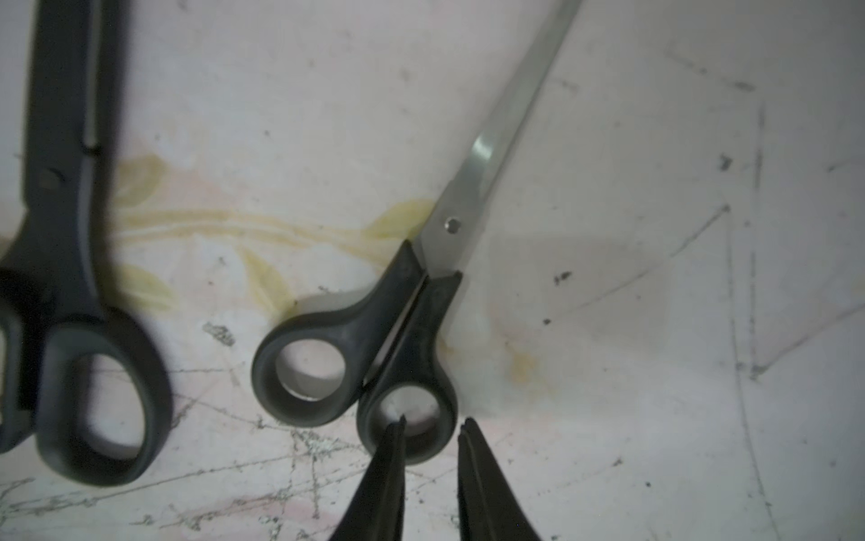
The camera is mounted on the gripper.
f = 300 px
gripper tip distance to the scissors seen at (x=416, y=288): 5 centimetres
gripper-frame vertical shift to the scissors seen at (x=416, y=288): up by 5 centimetres
